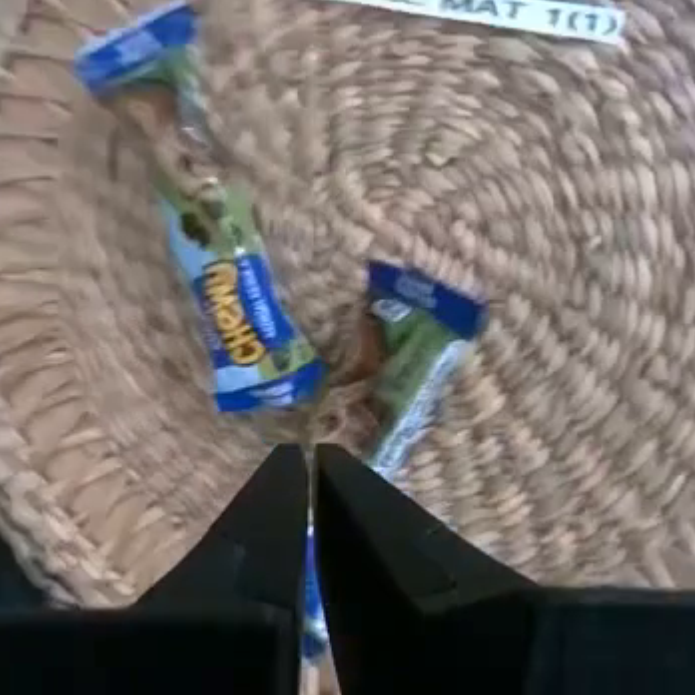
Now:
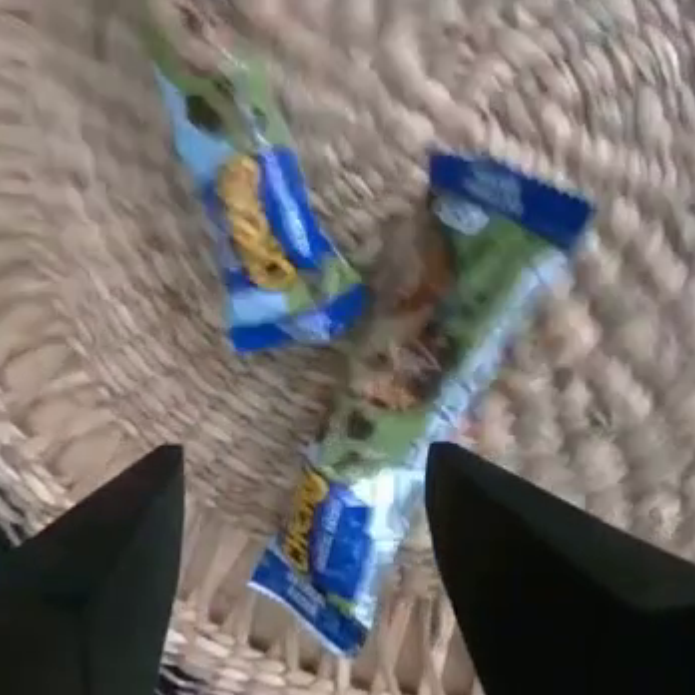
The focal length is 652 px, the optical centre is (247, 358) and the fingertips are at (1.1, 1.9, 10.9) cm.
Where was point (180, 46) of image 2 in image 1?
[175, 178]
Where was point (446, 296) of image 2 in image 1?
[379, 370]
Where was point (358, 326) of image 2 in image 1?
[316, 392]
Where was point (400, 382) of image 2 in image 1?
[347, 437]
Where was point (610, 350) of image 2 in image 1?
[513, 411]
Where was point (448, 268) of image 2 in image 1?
[381, 348]
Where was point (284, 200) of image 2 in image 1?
[255, 295]
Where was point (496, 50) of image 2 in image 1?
[417, 182]
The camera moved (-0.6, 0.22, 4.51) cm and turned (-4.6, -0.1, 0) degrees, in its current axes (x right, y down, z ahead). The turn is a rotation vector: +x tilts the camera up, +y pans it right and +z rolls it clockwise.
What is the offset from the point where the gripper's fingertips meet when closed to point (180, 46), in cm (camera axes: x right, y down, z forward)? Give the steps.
Match in image 1: (175, 178)
Lens distortion: small
With the camera's turn undone = (175, 178) rotated by (4.6, 0.1, 0) degrees = (174, 120)
Parallax in y = 120 - 46 = 74 px
Pixels from centre = 120 - 358 = -238 px
Depth = (focal length * move down - pixels from centre * move ahead) / parallax = (652 * 0.22 - (-238) * 4.51) / 74 = (143.44 - (-1073.38)) / 74 = 1216.82 / 74 = 16.4 cm
Right of the camera = (x - centre x) * depth / focal length = (180 - 247) * 16.4 / 652 = -1.7 cm
Down from the camera = (y - centre y) * depth / focal length = (46 - 358) * 16.4 / 652 = -7.8 cm
From the fingertips = (right, down, depth) - fingertips = (-1.7, -7.8, 16.4) - (1.1, 1.9, 10.9) = (-2.8, -9.7, 5.5) cm
Would closing now pinch that exact spot? no
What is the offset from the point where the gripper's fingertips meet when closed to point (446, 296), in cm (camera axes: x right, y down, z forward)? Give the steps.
Match in image 1: (379, 370)
Lens distortion: small
With the camera's turn undone = (379, 370) rotated by (4.6, 0.1, 0) degrees = (380, 318)
Parallax in x = 380 - 446 = -66 px
Pixels from centre = 380 - 247 = 133 px
Depth = (focal length * move right - pixels from centre * move ahead) / parallax = (652 * (-0.6) - 133 * 4.51) / (-66) = (-391.2 - 599.83) / (-66) = -991.03 / (-66) = 15.0 cm
Right of the camera = (x - centre x) * depth / focal length = (446 - 247) * 15.0 / 652 = 4.6 cm
Down from the camera = (y - centre y) * depth / focal length = (296 - 358) * 15.0 / 652 = -1.4 cm
From the fingertips = (right, down, depth) - fingertips = (4.6, -1.4, 15.0) - (1.1, 1.9, 10.9) = (3.5, -3.3, 4.1) cm
Would closing now pinch that exact spot? no
